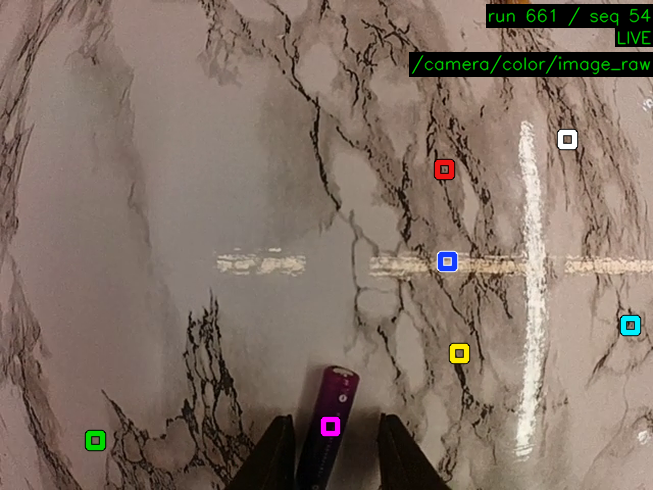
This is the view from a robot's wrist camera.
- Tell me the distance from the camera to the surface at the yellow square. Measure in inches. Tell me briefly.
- Depth: 3.8 in.
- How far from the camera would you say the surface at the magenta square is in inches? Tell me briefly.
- 3.6 in.
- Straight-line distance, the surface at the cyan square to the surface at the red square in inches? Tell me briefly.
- Roughly 3.7 in.
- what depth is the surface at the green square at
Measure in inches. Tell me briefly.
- 3.8 in from the camera.
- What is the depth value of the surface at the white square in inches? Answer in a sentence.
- The camera is 4.0 in from the surface at the white square.
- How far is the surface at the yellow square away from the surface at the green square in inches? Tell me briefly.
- Close to 5.3 in.
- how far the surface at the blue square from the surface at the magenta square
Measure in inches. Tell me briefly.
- Around 2.4 in, point to point.
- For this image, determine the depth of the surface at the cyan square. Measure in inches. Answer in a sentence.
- Its depth is about 3.8 in.
